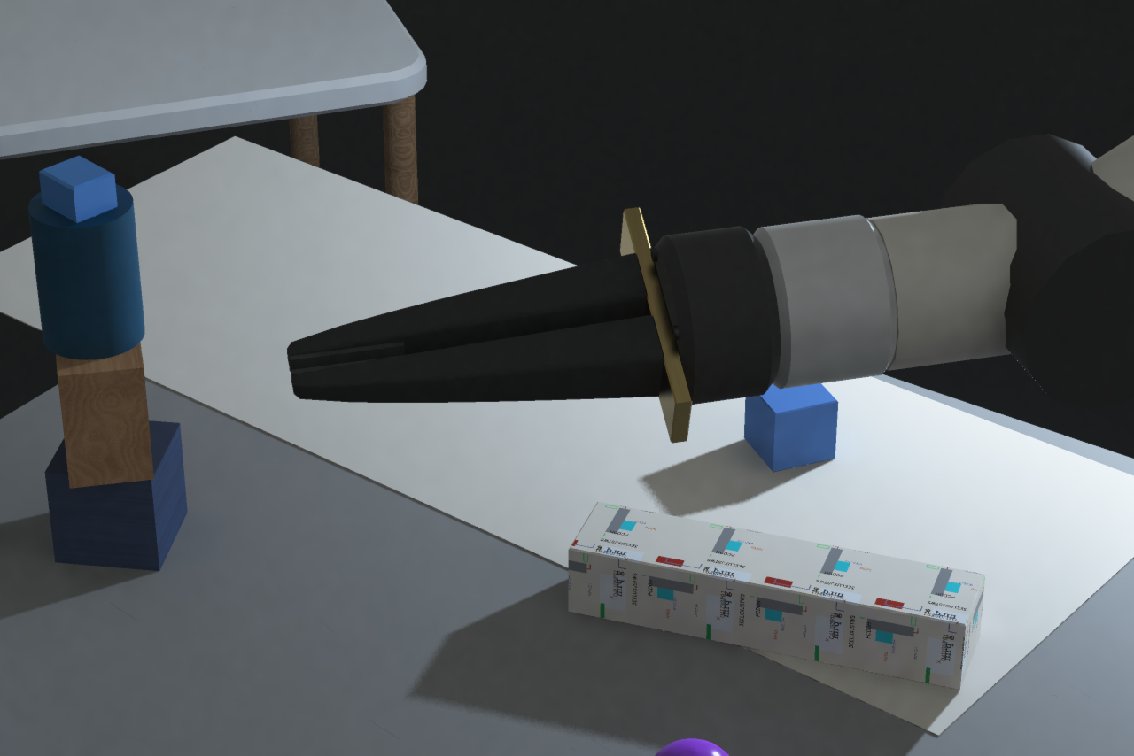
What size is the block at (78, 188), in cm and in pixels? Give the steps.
Actual size ≈ 3.8 cm
Edges: (42, 203), (113, 175)
Apparent size = √((113 - 42)² + (203 - 175)²) = 76 px
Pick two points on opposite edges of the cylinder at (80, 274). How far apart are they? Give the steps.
Actual size ≈ 4.8 cm
Edges: (36, 279), (138, 268)
Apparent size = √((138 - 36)² + (279 - 268)²) = 103 px
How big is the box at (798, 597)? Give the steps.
Actual size ≈ 19.8 cm
Edges: (568, 551), (979, 633)
Apparent size = √((979 - 568)² + (633 - 551)²) = 419 px
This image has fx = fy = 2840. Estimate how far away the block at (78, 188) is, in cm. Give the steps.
Distance = focal length × actual size / apparent size = 2840 × 3.8 / 76 = 142.0 cm
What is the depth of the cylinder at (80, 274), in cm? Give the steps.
Distance = focal length × actual size / apparent size = 2840 × 4.8 / 103 = 132.3 cm
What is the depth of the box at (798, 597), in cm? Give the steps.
Distance = focal length × actual size / apparent size = 2840 × 19.8 / 419 = 134.2 cm
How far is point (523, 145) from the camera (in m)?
3.31
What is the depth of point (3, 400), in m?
2.82
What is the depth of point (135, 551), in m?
1.41
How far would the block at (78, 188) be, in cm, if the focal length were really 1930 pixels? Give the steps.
Distance = focal length × actual size / apparent size = 1930 × 3.8 / 76 = 96.5 cm
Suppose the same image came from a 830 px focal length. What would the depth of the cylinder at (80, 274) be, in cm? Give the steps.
Distance = focal length × actual size / apparent size = 830 × 4.8 / 103 = 38.7 cm
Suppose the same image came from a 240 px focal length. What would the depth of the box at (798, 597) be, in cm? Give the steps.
Distance = focal length × actual size / apparent size = 240 × 19.8 / 419 = 11.3 cm
